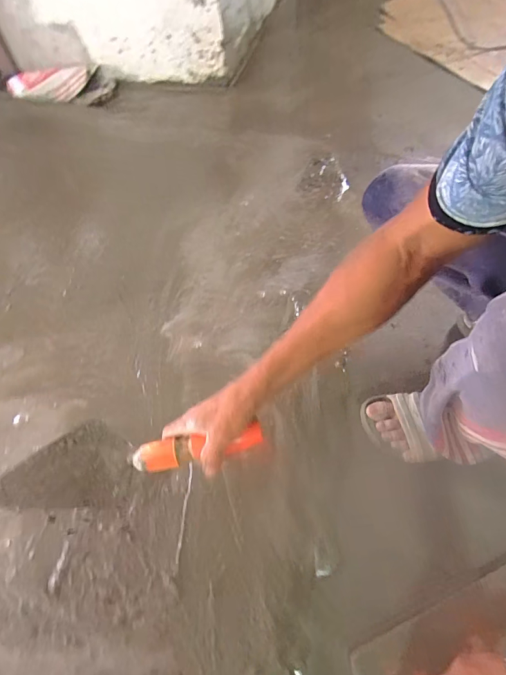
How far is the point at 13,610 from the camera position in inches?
19.59

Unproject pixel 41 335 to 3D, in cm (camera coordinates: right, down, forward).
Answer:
(-37.5, -0.5, 71.2)

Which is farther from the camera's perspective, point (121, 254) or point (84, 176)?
point (84, 176)

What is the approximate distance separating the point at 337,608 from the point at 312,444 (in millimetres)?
210

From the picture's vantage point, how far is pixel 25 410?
64.1cm

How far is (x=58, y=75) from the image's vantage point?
1.225 metres

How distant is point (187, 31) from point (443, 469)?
4.253 ft

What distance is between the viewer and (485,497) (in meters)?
0.521

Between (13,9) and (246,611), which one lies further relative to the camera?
(13,9)

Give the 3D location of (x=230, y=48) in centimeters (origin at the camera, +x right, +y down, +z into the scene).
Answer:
(-5.8, -88.3, 113.2)

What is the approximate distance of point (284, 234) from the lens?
0.820 m

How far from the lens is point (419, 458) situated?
21.00 inches

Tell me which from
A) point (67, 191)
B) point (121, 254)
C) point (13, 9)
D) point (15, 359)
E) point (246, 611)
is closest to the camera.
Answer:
point (246, 611)

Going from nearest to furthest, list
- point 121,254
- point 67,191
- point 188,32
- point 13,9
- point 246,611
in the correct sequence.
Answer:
point 246,611
point 121,254
point 67,191
point 188,32
point 13,9

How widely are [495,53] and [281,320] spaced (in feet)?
5.130

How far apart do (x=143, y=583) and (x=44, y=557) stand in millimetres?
141

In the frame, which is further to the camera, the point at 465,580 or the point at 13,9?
the point at 13,9

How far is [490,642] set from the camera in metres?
0.436

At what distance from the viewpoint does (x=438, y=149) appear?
984 millimetres

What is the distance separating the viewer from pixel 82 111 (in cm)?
113.4

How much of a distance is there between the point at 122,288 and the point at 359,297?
1.745ft

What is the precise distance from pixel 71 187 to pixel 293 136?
60.6 centimetres

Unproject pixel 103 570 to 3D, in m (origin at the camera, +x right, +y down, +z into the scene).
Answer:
(-0.191, 0.305, 0.508)
